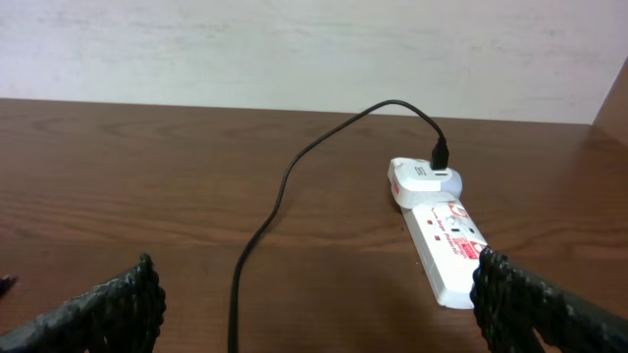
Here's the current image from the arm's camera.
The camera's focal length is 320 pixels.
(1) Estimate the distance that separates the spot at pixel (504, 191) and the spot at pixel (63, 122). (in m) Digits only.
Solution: 0.688
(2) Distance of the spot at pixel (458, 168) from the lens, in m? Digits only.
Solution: 0.460
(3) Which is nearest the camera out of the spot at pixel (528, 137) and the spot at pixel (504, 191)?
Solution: spot at pixel (504, 191)
